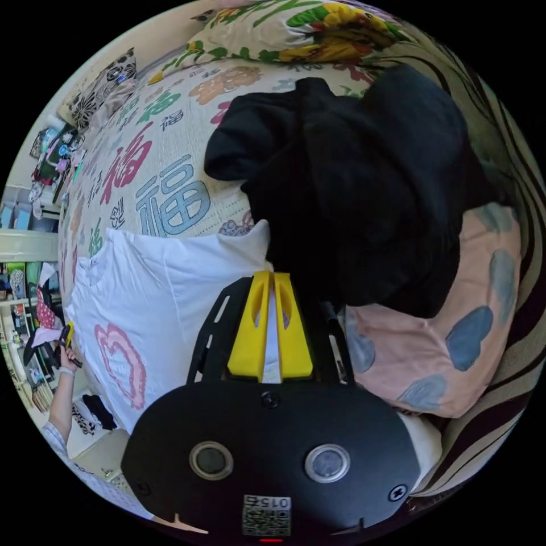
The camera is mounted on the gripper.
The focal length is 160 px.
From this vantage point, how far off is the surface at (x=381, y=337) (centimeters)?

I'd say 14.5 cm.

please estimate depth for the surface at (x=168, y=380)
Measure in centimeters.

Looks like 24.2 cm.

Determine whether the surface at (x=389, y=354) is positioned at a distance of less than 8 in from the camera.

Yes.

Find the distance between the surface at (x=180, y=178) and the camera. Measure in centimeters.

It's 21.9 cm away.

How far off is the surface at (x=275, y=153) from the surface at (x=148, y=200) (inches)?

I'd say 9.7 in.

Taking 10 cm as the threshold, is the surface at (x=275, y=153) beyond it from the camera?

Yes.

